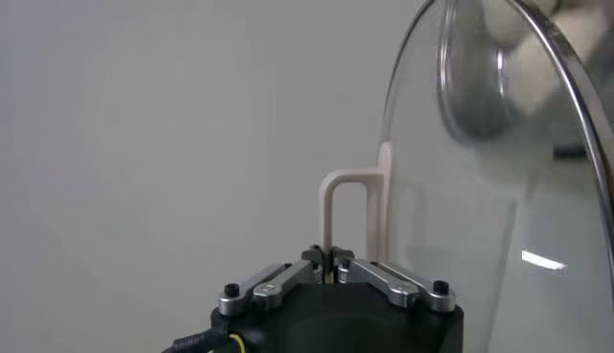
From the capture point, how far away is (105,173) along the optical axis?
593 millimetres

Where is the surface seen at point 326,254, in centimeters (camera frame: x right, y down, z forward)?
(1.2, 5.5, 23.1)

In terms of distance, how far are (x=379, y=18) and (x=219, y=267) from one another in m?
0.524

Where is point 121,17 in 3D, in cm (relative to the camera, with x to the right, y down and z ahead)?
(-33.2, -28.4, 54.8)

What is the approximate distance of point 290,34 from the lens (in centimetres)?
53.0

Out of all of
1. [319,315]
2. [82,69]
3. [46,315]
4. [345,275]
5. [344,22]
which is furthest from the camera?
[46,315]

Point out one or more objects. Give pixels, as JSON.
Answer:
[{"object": "cover", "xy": [479, 181]}]

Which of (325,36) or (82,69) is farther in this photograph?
(82,69)

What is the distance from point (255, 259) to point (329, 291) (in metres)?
0.446

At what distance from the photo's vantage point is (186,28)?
541 millimetres

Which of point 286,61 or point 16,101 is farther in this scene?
point 16,101

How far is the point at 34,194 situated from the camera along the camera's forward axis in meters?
0.613

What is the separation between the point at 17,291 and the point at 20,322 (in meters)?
0.070

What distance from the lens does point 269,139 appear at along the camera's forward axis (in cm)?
55.7

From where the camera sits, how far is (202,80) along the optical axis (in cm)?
55.2

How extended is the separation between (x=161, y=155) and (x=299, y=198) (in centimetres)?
26.6

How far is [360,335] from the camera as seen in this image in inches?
5.17

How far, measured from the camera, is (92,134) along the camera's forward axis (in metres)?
0.584
